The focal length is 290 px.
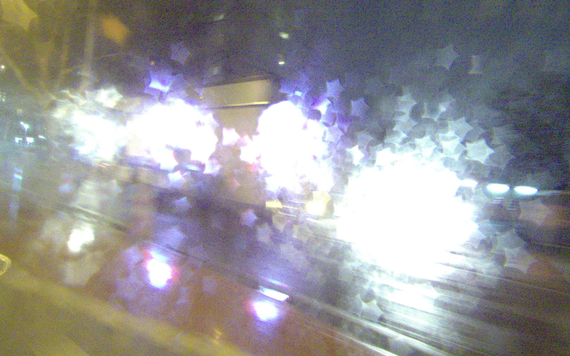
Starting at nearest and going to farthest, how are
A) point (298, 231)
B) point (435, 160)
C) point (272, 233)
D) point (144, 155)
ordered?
point (272, 233), point (298, 231), point (144, 155), point (435, 160)

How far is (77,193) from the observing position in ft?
29.9

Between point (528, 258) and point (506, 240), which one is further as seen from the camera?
point (506, 240)

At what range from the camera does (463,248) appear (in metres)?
8.61

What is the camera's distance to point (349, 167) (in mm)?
15396

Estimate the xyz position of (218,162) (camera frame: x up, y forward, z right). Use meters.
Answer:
(0.84, 10.77, -2.47)

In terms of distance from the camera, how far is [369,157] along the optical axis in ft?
57.4

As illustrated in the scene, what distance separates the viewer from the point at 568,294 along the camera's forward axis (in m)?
5.14

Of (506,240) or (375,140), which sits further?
(375,140)

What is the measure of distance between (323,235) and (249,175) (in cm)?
335

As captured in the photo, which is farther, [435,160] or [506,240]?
[435,160]

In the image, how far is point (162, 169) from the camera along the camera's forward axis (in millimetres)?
10635

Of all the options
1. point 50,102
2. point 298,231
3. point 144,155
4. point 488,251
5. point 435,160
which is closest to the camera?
point 298,231

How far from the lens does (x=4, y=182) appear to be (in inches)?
363

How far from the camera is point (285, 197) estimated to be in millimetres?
11031

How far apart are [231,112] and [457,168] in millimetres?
73275

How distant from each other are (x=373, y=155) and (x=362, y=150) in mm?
1782

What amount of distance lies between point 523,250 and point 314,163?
784cm

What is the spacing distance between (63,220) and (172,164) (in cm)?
357

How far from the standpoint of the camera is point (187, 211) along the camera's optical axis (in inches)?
347

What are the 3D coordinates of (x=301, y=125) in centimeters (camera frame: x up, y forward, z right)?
(226, 1139, 60)

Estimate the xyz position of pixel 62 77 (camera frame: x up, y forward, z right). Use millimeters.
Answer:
(5878, 16510, -12602)

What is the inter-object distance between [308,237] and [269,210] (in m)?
3.02
